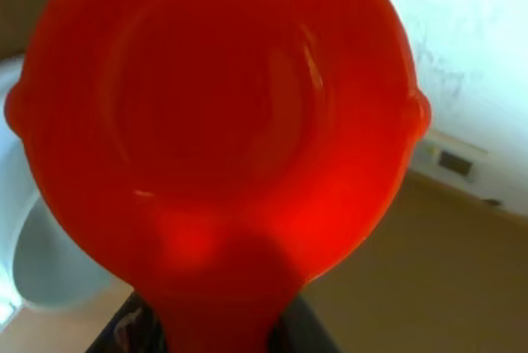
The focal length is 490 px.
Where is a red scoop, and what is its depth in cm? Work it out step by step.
Location: (217, 107)
Edge pixels: (75, 239), (397, 20)
Size in the image = sqrt((397 - 75)^2 + (239 - 20)^2) = 389 px
Actual size ≈ 6.0 cm
Depth = focal length * actual size / size in the image = 490 * 6.0 / 389 = 7.6 cm
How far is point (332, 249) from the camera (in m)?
0.076
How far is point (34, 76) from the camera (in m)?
0.073
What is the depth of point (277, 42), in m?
0.076
